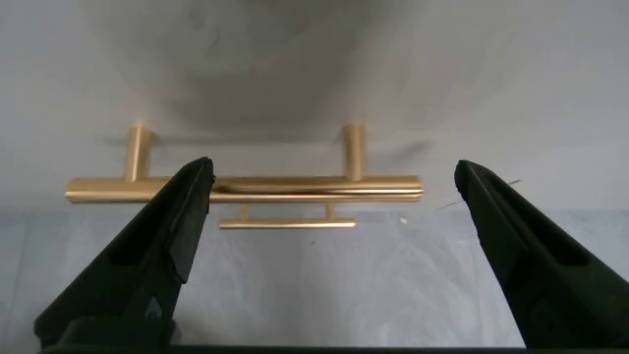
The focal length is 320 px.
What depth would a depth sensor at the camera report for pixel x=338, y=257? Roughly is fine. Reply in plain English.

Looking through the camera, pixel x=338, y=257 is about 19 inches away.

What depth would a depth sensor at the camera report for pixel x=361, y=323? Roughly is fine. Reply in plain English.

Looking through the camera, pixel x=361, y=323 is about 19 inches away.

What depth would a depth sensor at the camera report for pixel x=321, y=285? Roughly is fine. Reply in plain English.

Looking through the camera, pixel x=321, y=285 is about 19 inches away.

